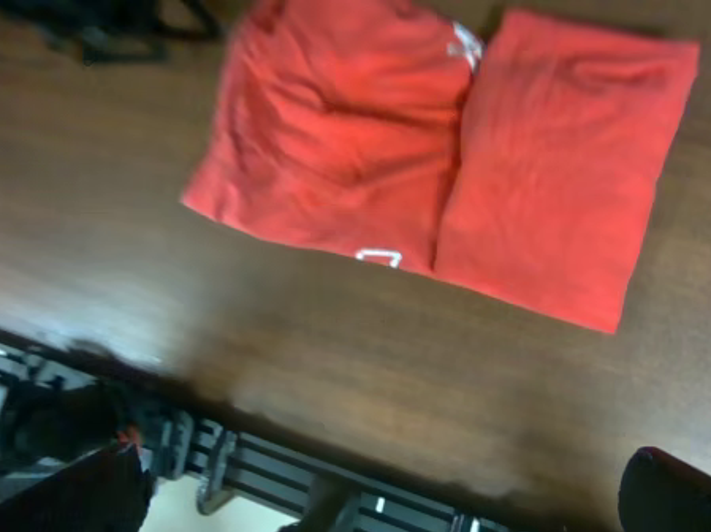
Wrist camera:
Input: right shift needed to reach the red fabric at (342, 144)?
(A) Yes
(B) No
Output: B
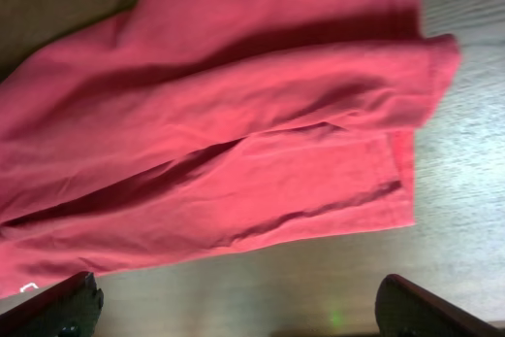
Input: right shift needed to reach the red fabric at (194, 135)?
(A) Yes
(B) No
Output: B
